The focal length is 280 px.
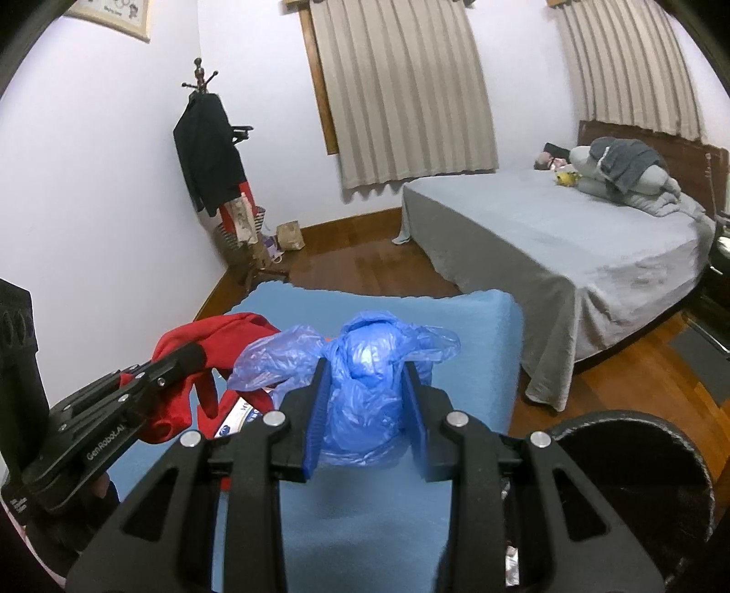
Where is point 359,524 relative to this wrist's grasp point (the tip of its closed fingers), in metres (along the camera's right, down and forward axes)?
(-0.008, 0.177, 0.073)

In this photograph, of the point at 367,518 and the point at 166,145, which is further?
the point at 166,145

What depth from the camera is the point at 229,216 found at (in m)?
1.515

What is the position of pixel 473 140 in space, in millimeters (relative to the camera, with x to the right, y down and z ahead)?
(978, -1469, 2140)

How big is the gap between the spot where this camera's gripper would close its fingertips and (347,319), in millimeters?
382

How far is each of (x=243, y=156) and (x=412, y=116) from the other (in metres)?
1.500

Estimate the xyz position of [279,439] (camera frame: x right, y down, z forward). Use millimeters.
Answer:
(-25, 40, 71)

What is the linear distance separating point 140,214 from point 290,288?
985 mm

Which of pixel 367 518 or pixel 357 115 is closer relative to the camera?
pixel 367 518

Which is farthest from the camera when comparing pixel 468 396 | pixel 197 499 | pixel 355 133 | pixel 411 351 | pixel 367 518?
pixel 355 133

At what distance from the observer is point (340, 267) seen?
1951 mm

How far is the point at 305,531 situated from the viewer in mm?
193

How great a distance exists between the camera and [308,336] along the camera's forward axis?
12.2 centimetres

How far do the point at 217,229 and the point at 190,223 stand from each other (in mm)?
350

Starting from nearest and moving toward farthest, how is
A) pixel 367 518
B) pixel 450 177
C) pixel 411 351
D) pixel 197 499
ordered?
pixel 197 499 < pixel 411 351 < pixel 367 518 < pixel 450 177

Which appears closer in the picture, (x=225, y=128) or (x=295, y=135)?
(x=225, y=128)

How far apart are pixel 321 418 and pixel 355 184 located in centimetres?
241.3

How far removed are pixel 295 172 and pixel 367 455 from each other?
2.484m

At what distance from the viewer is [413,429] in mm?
81

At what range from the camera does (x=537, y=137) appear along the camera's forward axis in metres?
2.165

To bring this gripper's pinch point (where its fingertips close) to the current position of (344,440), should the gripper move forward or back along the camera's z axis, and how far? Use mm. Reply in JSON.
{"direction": "back", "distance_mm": 34}

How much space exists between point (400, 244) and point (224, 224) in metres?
1.281

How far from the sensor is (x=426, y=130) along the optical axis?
6.798 feet

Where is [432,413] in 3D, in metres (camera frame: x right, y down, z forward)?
(0.020, 0.035, 0.079)

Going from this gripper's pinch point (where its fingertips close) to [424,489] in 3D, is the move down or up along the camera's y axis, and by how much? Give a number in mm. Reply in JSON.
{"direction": "down", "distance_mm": 152}

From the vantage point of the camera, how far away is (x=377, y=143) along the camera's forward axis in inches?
82.59

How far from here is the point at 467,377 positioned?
0.343m
